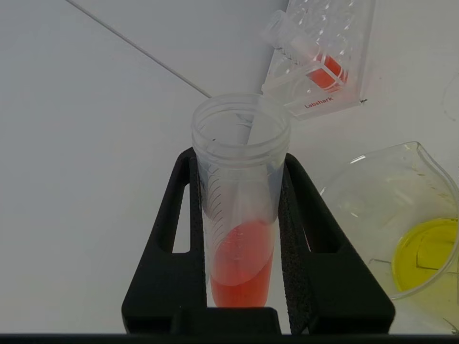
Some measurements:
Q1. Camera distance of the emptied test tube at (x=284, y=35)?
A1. 29.5cm.

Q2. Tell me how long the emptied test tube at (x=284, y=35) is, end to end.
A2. 9.9cm.

